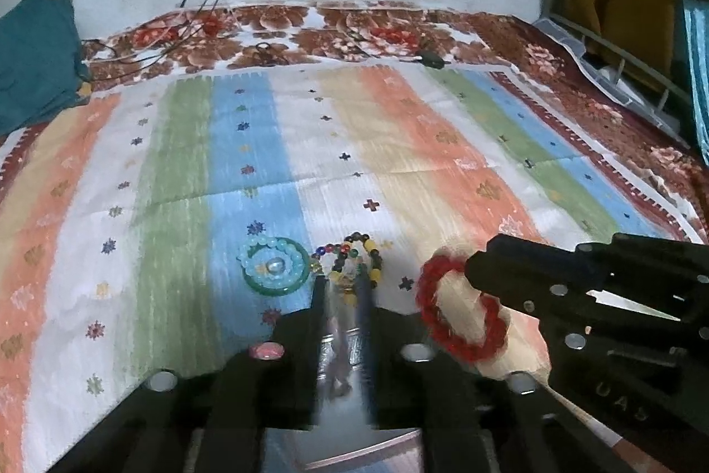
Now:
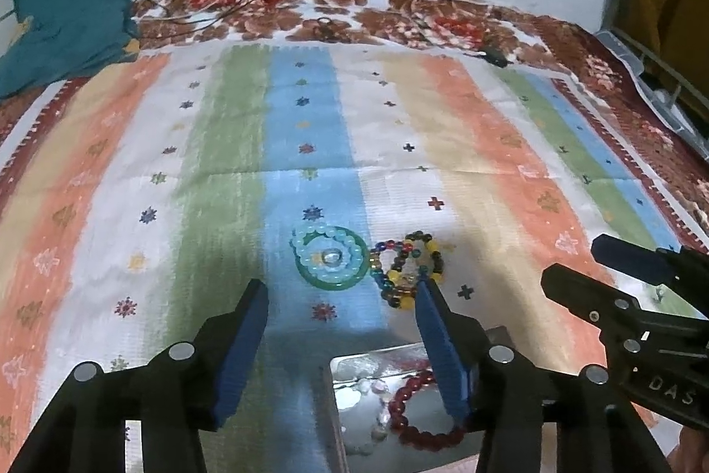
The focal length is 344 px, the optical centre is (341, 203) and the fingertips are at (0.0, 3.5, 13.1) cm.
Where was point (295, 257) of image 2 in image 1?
[241, 269]
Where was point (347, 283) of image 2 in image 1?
[291, 288]
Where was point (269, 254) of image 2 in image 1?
[218, 270]
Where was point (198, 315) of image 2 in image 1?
[159, 331]
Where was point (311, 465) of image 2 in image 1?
[273, 460]
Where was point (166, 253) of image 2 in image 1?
[127, 279]
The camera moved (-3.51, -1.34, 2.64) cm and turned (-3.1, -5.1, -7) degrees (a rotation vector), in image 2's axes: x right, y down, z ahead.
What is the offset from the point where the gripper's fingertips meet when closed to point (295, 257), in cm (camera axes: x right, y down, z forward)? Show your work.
In image 1: (241, 269)
Lens distortion: too large to triangulate
Estimated depth ≈ 33.3 cm
Right of the camera ≈ -4.6 cm
Down from the camera ≈ 5.3 cm
Offset = (right, down, depth) − fingertips = (-4.6, 5.3, 33.3) − (0.0, 3.5, 13.1) = (-4.6, 1.8, 20.2) cm
Would closing now pinch that exact spot? no
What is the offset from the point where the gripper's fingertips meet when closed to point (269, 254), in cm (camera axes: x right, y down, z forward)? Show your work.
In image 1: (218, 270)
Lens distortion: too large to triangulate
Estimated depth ≈ 33.2 cm
Right of the camera ≈ -7.1 cm
Down from the camera ≈ 5.0 cm
Offset = (right, down, depth) − fingertips = (-7.1, 5.0, 33.2) − (0.0, 3.5, 13.1) = (-7.1, 1.5, 20.1) cm
Would closing now pinch that exact spot? no
